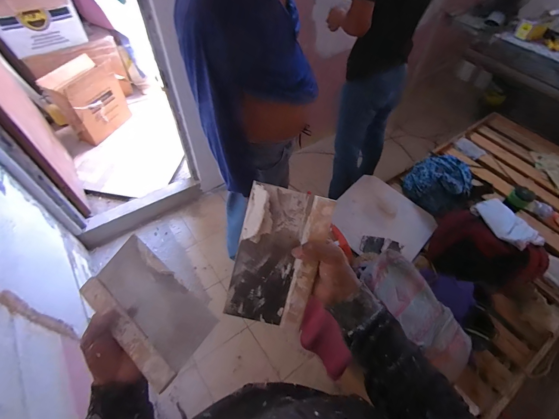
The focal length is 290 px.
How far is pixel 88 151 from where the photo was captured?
241.9 cm

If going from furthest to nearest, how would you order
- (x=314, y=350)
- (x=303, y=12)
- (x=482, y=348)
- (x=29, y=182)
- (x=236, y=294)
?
(x=303, y=12) > (x=29, y=182) > (x=482, y=348) > (x=314, y=350) > (x=236, y=294)

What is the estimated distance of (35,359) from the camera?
32.29 inches

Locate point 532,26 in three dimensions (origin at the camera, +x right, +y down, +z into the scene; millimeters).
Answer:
(1579, -1141, 1784)

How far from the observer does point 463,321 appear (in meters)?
1.099

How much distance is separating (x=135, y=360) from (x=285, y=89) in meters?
0.728

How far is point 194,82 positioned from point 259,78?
0.162 m

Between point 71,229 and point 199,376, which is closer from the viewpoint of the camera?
point 199,376

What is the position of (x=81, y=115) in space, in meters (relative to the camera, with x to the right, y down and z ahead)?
(-1.584, -0.756, 2.292)

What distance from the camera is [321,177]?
274.5 centimetres

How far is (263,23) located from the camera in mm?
648

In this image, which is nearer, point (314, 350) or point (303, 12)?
point (314, 350)

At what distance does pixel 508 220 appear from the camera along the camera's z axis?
1.216 m

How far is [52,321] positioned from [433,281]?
1.512m

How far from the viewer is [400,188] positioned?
1.706 meters

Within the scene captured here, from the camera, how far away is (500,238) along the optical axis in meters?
1.148

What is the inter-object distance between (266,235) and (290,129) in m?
0.617

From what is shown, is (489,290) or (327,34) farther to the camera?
(327,34)

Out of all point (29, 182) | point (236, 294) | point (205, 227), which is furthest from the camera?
point (205, 227)

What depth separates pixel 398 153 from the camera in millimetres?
2542

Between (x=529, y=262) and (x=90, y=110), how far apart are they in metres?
2.966

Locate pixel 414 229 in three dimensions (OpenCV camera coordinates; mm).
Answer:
(707, 108, 1506)

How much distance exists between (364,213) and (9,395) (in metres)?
1.456
